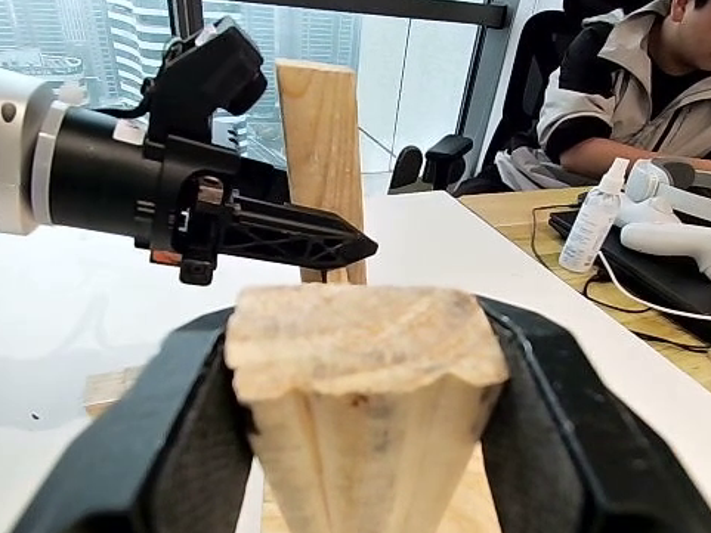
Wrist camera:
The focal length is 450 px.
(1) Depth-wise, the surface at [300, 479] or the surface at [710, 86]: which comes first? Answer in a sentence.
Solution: The nearer to the camera, of the surface at [300, 479] and the surface at [710, 86], is the surface at [300, 479].
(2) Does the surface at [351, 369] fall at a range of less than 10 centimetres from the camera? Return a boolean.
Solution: true
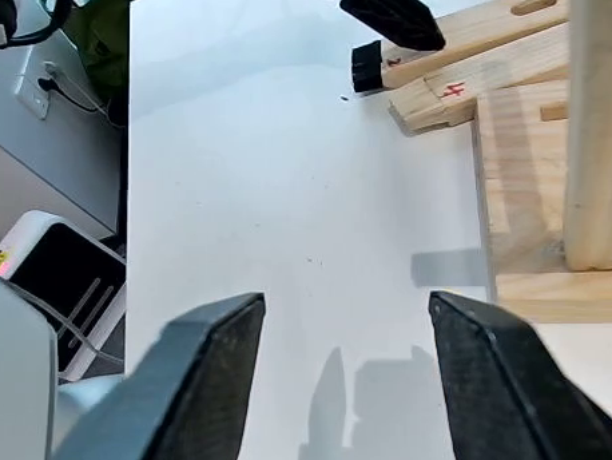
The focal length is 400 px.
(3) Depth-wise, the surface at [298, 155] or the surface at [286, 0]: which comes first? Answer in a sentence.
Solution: The nearer to the camera, of the surface at [298, 155] and the surface at [286, 0], is the surface at [298, 155].
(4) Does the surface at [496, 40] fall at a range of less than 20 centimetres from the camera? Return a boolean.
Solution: false
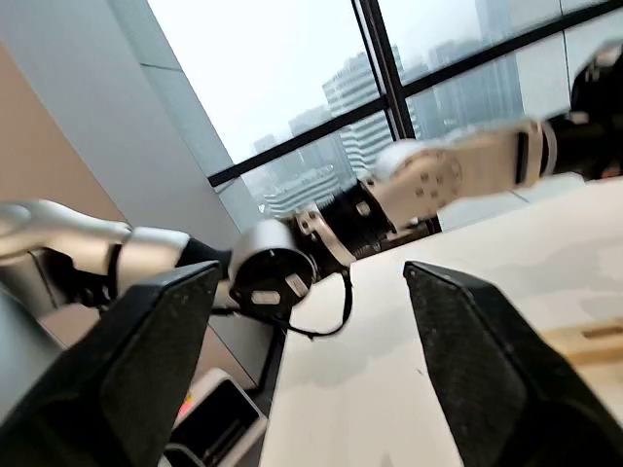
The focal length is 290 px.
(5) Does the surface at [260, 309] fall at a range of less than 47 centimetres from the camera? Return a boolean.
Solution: true
